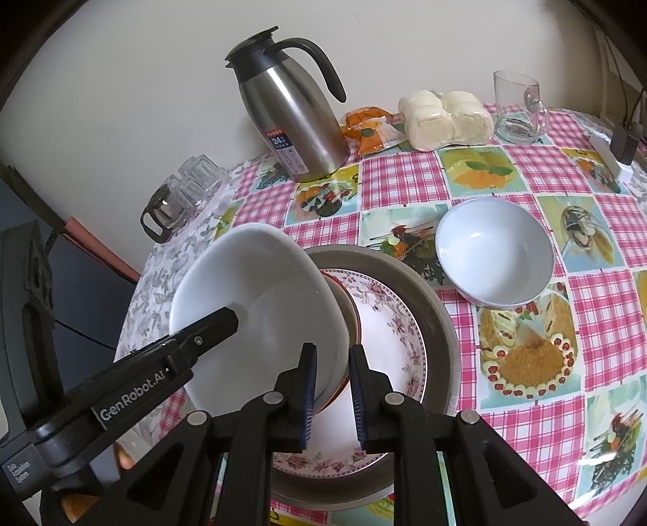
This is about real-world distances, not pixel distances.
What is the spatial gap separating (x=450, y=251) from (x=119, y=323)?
1544 mm

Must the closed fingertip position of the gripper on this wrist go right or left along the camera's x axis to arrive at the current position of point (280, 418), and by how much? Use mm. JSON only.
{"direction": "left", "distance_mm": 17}

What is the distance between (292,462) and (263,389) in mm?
79

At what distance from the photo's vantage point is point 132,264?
121.9 cm

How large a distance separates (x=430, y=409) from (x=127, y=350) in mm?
621

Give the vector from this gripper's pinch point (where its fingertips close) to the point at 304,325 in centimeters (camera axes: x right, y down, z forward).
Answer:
(-1.6, -1.1, 2.6)

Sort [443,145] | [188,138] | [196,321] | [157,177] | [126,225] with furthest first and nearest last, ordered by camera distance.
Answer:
[126,225] → [157,177] → [188,138] → [443,145] → [196,321]

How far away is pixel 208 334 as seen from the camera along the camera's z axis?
130 mm

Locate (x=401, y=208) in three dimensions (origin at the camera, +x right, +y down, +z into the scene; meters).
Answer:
(0.095, -0.099, 0.300)

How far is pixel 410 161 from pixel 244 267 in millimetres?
314

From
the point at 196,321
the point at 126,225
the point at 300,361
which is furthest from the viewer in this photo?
the point at 126,225

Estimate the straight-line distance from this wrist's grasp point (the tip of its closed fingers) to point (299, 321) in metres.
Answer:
0.04

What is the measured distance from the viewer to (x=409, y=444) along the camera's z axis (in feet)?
0.18

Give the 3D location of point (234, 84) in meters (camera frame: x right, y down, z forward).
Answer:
(-0.216, -0.466, 0.404)

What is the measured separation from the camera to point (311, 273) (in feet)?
0.37

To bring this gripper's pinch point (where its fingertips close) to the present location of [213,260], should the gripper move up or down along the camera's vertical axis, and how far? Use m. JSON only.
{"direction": "up", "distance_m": 0.051}

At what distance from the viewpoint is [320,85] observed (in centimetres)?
40.5

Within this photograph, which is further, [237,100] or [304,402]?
[237,100]

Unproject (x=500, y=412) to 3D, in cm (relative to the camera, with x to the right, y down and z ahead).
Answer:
(15.0, 11.1, 15.7)

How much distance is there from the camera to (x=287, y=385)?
0.296 ft

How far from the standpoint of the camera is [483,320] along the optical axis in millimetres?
202

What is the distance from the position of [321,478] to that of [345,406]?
6.4 cm

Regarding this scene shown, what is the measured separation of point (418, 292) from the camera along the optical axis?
0.611ft

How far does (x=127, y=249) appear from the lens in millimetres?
1060

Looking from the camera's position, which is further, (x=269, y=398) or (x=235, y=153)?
(x=235, y=153)

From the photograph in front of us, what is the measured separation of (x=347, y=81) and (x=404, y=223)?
14.56 inches
